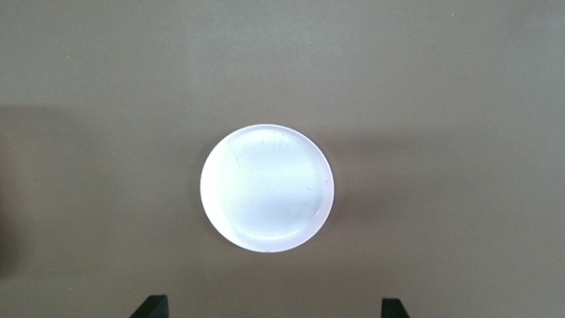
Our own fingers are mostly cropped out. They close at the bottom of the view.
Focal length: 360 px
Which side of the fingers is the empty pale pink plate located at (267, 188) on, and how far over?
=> 3.5 centimeters left
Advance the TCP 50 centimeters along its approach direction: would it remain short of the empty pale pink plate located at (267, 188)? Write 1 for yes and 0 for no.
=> 0
